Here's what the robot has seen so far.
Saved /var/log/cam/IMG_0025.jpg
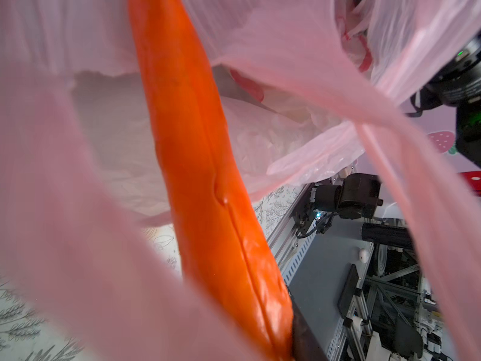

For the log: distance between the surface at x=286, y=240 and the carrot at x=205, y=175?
0.412 metres
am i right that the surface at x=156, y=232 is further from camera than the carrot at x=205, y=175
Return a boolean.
True
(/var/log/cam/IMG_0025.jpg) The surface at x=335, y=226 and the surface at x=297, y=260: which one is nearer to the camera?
The surface at x=297, y=260
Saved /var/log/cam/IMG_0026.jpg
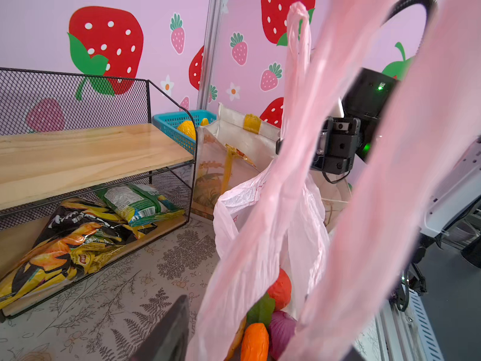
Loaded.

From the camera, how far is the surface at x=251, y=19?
0.706 metres
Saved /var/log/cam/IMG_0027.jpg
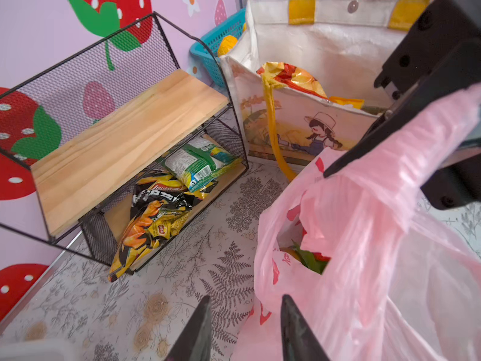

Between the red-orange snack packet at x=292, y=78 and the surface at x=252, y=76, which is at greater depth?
The red-orange snack packet at x=292, y=78
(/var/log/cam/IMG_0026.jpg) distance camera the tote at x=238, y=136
0.497 metres
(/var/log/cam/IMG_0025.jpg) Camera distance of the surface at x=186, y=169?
0.071 metres
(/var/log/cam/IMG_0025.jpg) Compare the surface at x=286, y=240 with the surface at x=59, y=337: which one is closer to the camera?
The surface at x=59, y=337
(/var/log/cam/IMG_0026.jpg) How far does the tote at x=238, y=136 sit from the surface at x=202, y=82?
0.461 metres
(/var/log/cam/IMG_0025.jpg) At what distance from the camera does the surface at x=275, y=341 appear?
0.061 metres
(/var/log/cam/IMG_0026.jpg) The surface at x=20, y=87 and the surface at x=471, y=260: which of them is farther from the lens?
The surface at x=471, y=260
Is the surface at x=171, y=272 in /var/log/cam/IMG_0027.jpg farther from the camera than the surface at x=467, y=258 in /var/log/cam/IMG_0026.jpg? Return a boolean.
False
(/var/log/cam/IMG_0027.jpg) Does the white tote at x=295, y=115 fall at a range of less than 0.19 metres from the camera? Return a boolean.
False
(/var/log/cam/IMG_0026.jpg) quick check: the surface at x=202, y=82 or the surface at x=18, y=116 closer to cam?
The surface at x=18, y=116
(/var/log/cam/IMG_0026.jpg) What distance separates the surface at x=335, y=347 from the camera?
0.061 metres
